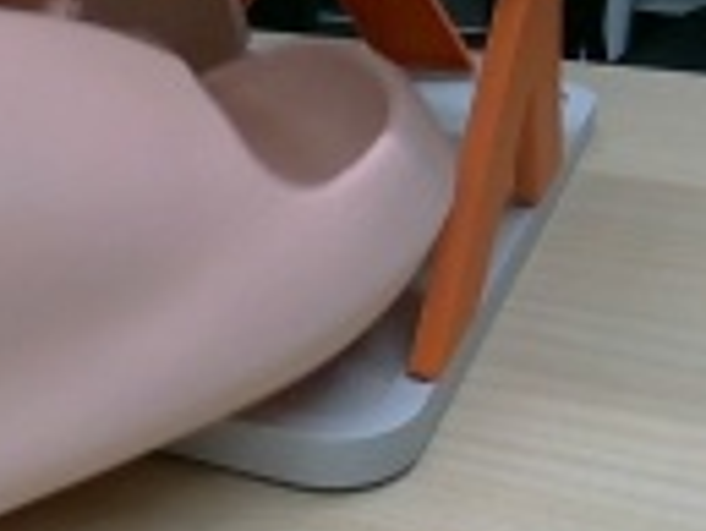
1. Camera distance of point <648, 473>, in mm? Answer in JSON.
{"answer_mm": 263}
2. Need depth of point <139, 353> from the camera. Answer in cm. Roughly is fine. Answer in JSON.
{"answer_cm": 21}
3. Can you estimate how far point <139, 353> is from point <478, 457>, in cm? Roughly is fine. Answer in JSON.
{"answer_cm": 9}
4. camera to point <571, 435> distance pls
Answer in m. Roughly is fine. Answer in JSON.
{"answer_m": 0.28}
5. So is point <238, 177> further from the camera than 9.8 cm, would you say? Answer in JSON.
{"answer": true}
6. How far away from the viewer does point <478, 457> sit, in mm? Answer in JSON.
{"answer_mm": 266}
